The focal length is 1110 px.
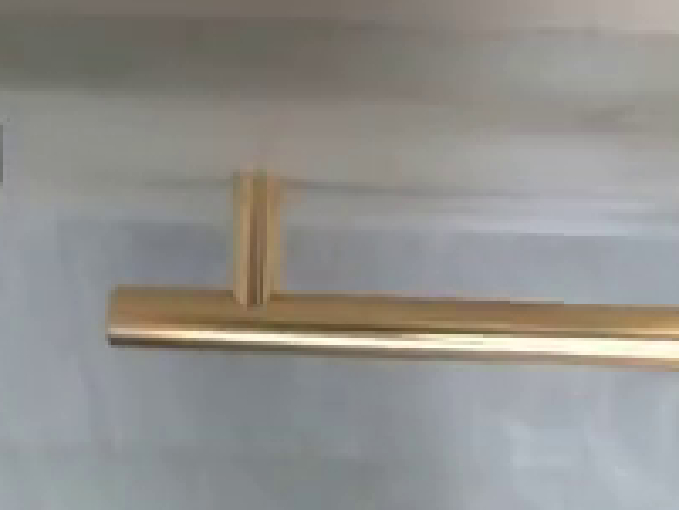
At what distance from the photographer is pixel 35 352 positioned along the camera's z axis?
63.2 cm

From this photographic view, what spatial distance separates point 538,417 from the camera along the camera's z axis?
0.628 metres

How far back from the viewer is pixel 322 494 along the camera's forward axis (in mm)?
627

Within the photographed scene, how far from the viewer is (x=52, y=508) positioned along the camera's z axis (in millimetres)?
643

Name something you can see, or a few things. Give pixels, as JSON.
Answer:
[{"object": "gold handle", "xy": [501, 336]}]

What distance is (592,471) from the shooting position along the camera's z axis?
24.81 inches

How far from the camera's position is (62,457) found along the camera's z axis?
0.642 metres
